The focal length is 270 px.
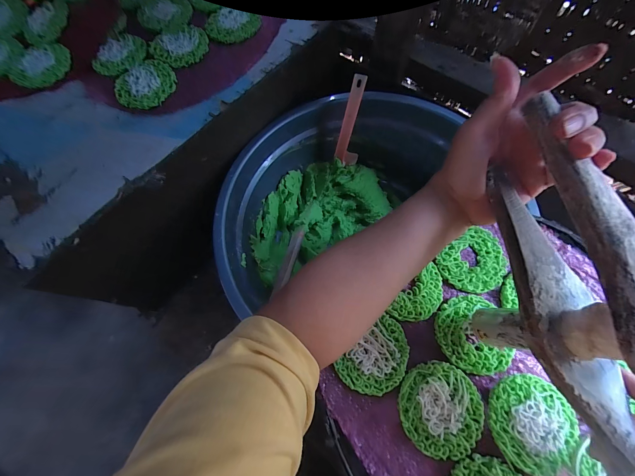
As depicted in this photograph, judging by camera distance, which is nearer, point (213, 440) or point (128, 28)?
point (213, 440)

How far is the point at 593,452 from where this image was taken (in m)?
0.206

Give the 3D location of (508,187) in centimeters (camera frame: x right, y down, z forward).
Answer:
(15.1, -4.0, 21.5)

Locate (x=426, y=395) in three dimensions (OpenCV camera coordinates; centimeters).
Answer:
(10.6, 15.4, 26.5)

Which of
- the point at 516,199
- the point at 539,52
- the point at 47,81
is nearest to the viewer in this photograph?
the point at 516,199

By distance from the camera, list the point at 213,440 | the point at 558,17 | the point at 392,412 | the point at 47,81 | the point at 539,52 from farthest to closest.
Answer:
the point at 539,52
the point at 558,17
the point at 47,81
the point at 392,412
the point at 213,440

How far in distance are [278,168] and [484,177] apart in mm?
326

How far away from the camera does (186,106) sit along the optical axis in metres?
0.348

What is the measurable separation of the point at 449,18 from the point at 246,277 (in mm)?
575

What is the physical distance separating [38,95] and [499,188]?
0.539 m

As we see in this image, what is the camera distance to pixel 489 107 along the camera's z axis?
199 millimetres

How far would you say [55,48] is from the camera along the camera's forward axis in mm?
379

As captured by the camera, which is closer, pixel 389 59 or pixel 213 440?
pixel 213 440

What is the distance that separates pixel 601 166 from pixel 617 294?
0.081 metres

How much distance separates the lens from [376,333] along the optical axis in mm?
287

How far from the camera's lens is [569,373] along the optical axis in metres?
0.192

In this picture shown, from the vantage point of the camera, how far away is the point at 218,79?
365 mm

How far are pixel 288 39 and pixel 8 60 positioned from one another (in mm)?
383

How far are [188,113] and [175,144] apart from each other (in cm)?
5.0

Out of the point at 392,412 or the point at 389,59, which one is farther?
the point at 389,59

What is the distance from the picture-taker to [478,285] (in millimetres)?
305

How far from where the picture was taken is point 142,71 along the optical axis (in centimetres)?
35.8

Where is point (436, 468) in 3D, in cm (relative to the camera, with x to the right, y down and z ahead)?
(11.0, 21.4, 25.1)
